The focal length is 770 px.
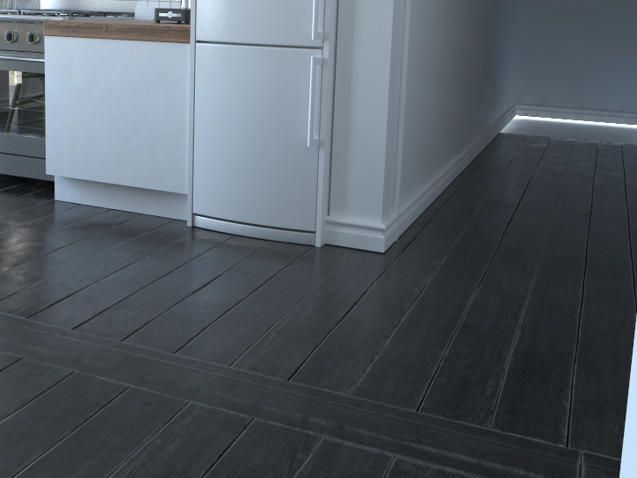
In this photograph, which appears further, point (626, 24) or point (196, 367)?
point (626, 24)

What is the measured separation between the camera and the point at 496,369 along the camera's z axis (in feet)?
7.39

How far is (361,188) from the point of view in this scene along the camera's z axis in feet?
10.4

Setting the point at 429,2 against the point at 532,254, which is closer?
the point at 532,254

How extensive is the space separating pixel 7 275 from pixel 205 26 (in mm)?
1262

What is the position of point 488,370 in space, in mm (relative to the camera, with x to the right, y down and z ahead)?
(463, 353, 2244)

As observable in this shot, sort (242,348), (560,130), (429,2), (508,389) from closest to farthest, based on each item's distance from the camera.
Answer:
(508,389) < (242,348) < (429,2) < (560,130)

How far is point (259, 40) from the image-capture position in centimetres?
305

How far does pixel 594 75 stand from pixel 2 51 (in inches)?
215

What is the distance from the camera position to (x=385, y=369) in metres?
2.21

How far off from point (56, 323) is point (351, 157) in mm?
1351

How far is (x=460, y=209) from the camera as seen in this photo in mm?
3934

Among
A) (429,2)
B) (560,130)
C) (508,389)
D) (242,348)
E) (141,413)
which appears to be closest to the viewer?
(141,413)

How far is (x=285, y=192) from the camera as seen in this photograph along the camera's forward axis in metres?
3.20

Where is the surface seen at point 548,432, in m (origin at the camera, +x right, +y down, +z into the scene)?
(0.54, 0.45, 1.95)

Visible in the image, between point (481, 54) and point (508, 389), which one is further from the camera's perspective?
point (481, 54)

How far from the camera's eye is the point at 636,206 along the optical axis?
4161 millimetres

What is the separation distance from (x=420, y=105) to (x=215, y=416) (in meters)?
2.10

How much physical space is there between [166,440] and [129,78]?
1982 millimetres

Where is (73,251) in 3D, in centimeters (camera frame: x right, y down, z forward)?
(-96, 5, 301)

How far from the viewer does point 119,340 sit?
229cm

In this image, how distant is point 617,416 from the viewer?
2044mm

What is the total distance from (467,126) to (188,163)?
2274 mm
